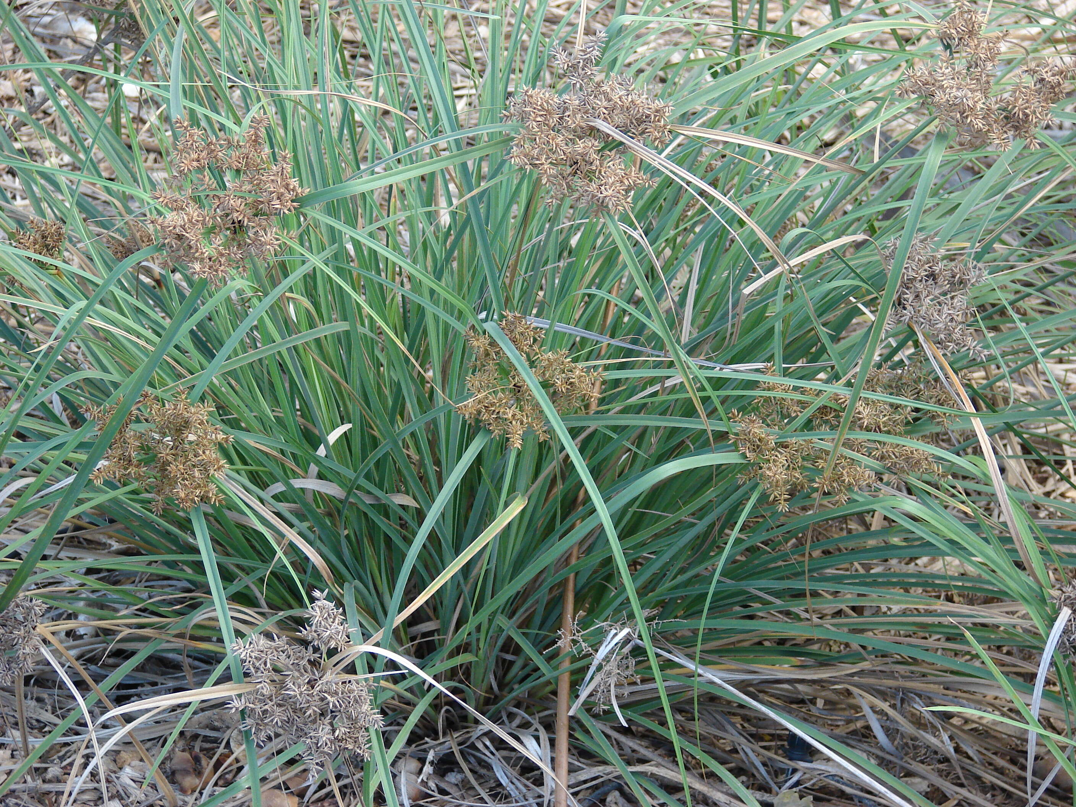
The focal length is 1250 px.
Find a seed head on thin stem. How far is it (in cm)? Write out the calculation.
Location: (306, 691)
Edges: (277, 637), (342, 755)
Span in pixels = sqrt((342 - 277)^2 + (755 - 637)^2) = 135 px
True span ≈ 6.5 cm
Distance from the camera = focal length * true span / span in pixels = 1250 * 6.5 / 135 = 60.2 cm
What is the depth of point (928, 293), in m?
0.650
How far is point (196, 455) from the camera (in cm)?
63.6
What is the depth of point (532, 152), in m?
0.579
